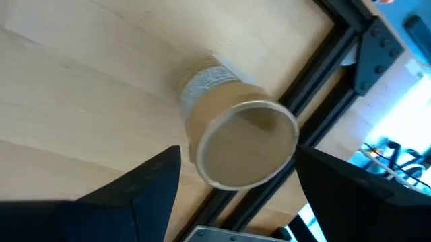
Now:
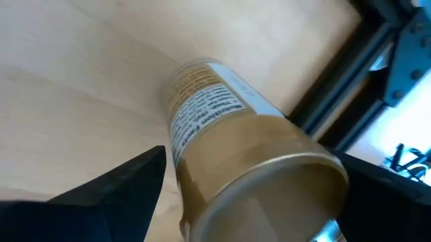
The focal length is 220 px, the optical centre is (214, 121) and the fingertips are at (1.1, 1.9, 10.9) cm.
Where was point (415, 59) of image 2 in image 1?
[378, 56]
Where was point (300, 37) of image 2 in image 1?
[285, 37]
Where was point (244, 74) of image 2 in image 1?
[239, 65]
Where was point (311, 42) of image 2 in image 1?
[295, 40]
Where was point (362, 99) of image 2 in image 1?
[338, 89]
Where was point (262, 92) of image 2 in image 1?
[256, 80]
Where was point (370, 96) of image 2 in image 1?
[344, 87]
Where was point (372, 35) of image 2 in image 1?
[341, 37]
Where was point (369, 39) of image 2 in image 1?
[339, 40]
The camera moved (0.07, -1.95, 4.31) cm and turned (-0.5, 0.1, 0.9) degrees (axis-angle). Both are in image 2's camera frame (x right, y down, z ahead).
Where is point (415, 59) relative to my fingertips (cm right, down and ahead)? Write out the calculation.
In image 1: (378, 56)
Lens distortion: small
With the camera's turn undone = (378, 56) rotated by (0.5, -0.1, -0.9) degrees = (377, 51)
Disparity in x = 377 − 415 = -38 px
Pixels from centre = 377 − 214 = 163 px
Depth = (focal length × move right − pixels from centre × move ahead) / disparity = (220 × 0.07 − 163 × 4.31) / (-38) = (15.4 − 702.53) / (-38) = -687.13 / (-38) = 18.1 cm
Right of the camera ≈ 16.8 cm
Down from the camera ≈ -5.2 cm
Offset = (right, down, depth) − fingertips = (16.8, -5.2, 18.1) − (1.1, 1.9, 10.9) = (15.7, -7.1, 7.2) cm
Between the fingers? no
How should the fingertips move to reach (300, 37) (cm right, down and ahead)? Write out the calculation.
In image 1: (285, 37)
Lens distortion: small
With the camera's turn undone = (285, 37) rotated by (0.5, -0.1, -0.9) degrees = (283, 34)
Disparity in x = 283 − 300 = -17 px
Pixels from centre = 283 − 214 = 69 px
Depth = (focal length × move right − pixels from centre × move ahead) / disparity = (220 × 0.07 − 69 × 4.31) / (-17) = (15.4 − 297.39) / (-17) = -281.99 / (-17) = 16.6 cm
Right of the camera = (x − centre x) × depth / focal length = (300 − 214) × 16.6 / 220 = 6.5 cm
Down from the camera = (y − centre y) × depth / focal length = (37 − 121) × 16.6 / 220 = -6.3 cm
Offset = (right, down, depth) − fingertips = (6.5, -6.3, 16.6) − (1.1, 1.9, 10.9) = (5.4, -8.2, 5.7) cm
Between the fingers? no
